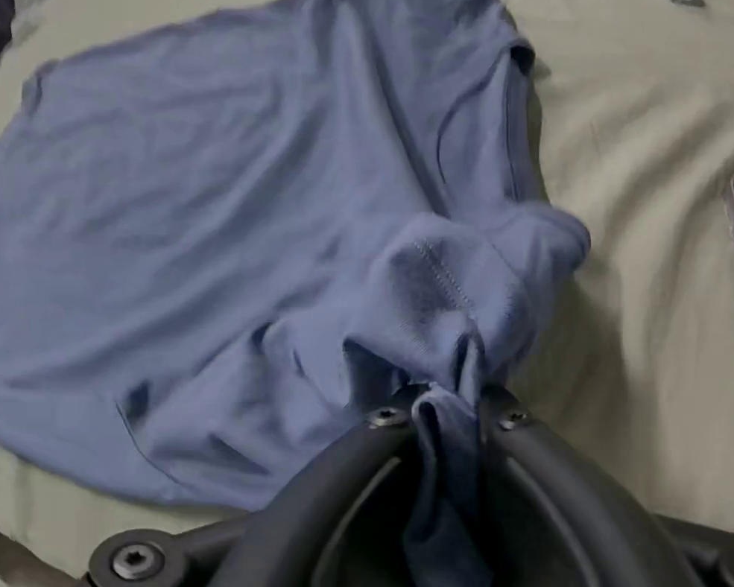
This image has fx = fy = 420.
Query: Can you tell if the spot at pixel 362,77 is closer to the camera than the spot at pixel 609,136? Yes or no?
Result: No
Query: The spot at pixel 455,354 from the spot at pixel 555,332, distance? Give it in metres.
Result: 0.104
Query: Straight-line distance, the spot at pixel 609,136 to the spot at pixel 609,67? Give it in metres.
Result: 0.092
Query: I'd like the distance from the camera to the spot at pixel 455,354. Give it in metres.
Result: 0.113
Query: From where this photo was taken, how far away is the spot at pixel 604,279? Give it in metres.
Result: 0.197
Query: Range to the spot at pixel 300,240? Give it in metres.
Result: 0.248
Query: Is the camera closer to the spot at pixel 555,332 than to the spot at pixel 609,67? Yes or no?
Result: Yes
